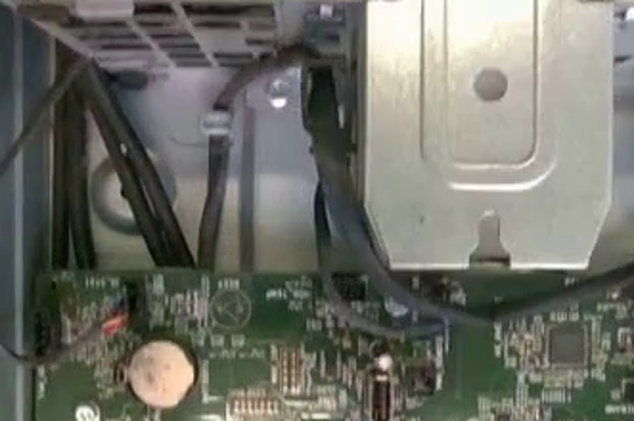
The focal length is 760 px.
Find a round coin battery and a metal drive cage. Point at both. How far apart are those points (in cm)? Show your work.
Round coin battery: at (158, 368), depth ~ 22.6 cm
Metal drive cage: at (483, 108), depth ~ 14.7 cm
Difference across the image ~ 10.2 cm
Depth difference = 22.6 - 14.7 = 7.9 cm
Straight-line distance = sqrt(difference across the image**2 + depth difference**2) = sqrt(10.2**2 + 7.9**2) = 12.9 cm
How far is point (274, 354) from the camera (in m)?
0.231
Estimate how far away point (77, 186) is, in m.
0.245
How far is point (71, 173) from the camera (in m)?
0.245
